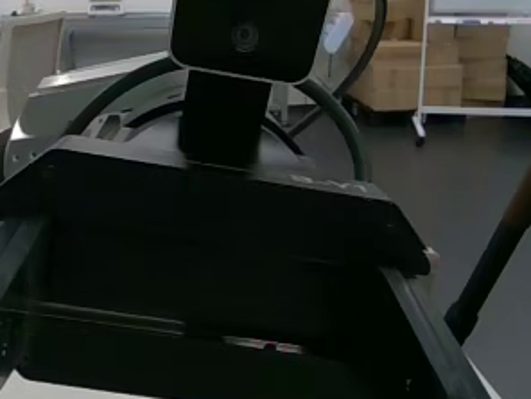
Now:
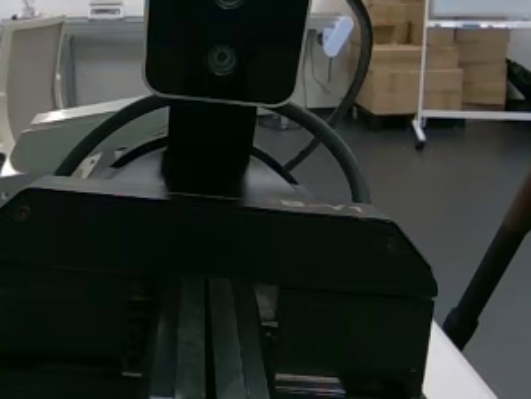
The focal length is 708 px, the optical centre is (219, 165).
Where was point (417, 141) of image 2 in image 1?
[416, 137]
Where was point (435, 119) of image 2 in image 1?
[434, 115]
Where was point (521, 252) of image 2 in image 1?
[520, 248]
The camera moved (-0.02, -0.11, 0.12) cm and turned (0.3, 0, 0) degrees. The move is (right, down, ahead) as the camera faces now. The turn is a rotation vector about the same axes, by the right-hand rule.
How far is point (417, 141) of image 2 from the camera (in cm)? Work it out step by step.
Same point in image 1: (416, 137)
Lens distortion: small
With the camera's turn undone = (416, 137) rotated by (-0.3, 0, 0) degrees = (416, 141)
Disparity in x = 416 - 417 = -1 px, too small to triangulate
Depth ≈ 484.7 cm
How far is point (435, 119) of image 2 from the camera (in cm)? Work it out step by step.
Same point in image 1: (434, 115)
Lens distortion: small
With the camera's turn undone = (434, 115) rotated by (-0.3, 0, 0) degrees = (434, 119)
Disparity in x = 434 - 435 = -1 px, too small to triangulate
Depth ≈ 514.7 cm
